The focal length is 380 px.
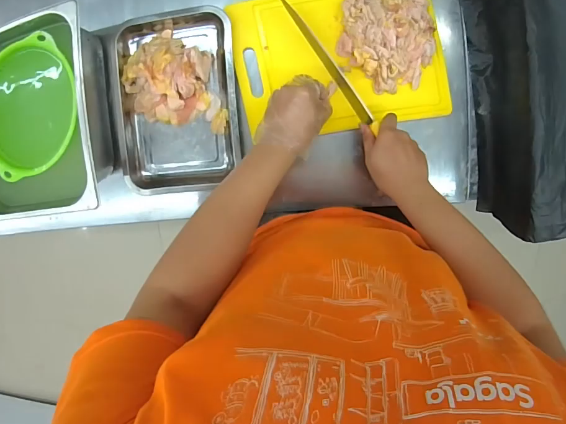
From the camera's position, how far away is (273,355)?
23.1 cm

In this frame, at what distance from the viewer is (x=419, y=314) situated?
288 millimetres

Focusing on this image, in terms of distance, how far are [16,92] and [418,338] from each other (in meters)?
0.669

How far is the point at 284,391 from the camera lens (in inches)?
8.19

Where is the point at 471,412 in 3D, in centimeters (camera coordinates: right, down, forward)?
(11.2, 11.6, 18.1)

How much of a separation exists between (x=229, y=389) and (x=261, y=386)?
0.020 meters

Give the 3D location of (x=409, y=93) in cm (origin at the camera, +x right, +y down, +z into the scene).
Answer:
(21.2, -20.0, 59.2)

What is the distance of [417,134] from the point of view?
0.623 m

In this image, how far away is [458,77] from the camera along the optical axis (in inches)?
23.58

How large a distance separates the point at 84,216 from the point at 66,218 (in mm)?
41

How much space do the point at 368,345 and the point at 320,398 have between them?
6.7 cm

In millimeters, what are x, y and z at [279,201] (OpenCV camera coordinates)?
(-6, -17, 649)

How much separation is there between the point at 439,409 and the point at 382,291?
13.6 centimetres

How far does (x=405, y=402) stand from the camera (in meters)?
0.204

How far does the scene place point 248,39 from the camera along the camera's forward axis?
578 mm

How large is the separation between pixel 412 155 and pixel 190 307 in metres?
0.369

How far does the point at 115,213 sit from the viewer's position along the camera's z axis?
673 mm

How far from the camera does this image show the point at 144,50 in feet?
1.851
